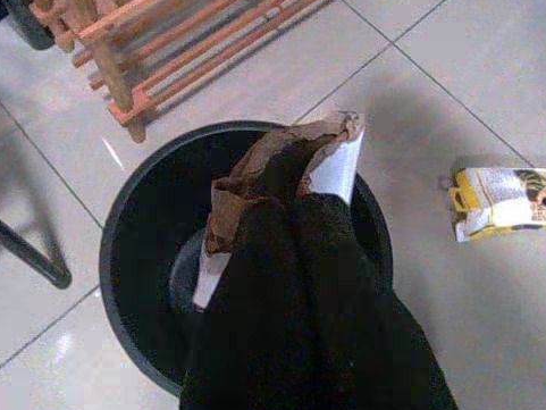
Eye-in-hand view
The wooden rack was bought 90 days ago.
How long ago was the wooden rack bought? 90 days ago
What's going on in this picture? Dark gripper fingers hold a crumpled brown and white scrap over a round black bin on a tiled floor, with a wooden rack and a yellow and white package nearby.
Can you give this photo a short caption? Dropping a crumpled scrap into a bin
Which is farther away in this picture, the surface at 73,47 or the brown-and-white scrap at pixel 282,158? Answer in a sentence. The surface at 73,47 is further.
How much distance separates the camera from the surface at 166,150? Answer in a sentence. I'd estimate 42.0 cm.
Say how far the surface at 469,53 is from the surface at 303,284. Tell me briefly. Best guess: 80.6 cm.
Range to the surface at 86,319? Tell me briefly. Around 60.8 cm.
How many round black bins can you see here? There is one round black bin.
